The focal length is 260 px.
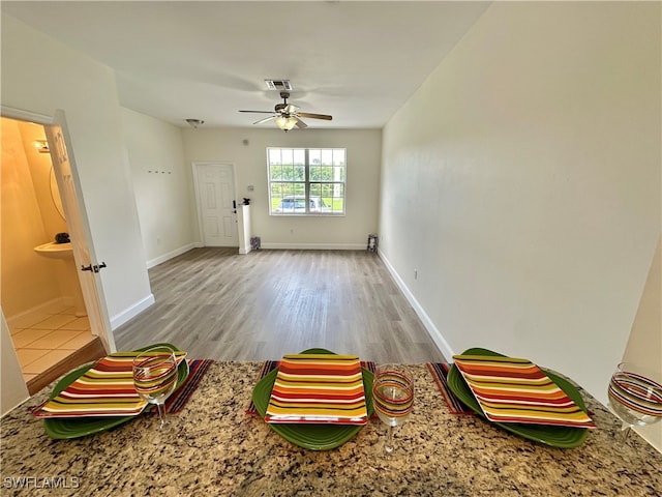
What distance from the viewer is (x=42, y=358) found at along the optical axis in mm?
2164

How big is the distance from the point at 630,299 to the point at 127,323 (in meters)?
3.86

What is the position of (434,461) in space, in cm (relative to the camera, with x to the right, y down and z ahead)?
(22, 46, 56)

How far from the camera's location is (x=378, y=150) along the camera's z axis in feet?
18.5

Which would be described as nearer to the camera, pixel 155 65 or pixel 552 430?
pixel 552 430

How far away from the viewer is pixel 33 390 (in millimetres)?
1846

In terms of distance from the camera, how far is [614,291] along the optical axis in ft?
3.07

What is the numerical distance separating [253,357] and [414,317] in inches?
71.9

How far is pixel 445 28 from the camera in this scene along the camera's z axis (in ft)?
6.16

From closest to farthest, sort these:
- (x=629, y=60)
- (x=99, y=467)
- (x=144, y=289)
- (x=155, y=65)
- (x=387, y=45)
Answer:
(x=99, y=467) < (x=629, y=60) < (x=387, y=45) < (x=155, y=65) < (x=144, y=289)

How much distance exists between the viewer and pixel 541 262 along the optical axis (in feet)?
4.17

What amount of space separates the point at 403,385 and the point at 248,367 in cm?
51

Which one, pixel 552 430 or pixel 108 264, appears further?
pixel 108 264

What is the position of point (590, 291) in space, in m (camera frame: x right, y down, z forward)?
(1.03, 0.17, 1.03)

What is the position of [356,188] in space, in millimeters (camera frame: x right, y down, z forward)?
(573, -1345, 5863)

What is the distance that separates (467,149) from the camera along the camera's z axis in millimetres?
1976

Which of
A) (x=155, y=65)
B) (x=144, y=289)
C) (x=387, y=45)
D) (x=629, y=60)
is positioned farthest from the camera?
(x=144, y=289)

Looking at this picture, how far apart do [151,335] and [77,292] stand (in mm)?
1071

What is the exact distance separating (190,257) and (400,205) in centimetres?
430

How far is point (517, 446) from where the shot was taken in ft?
1.93

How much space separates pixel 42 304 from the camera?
2.78 meters

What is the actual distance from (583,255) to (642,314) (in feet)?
1.48

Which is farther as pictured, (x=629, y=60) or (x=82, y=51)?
(x=82, y=51)
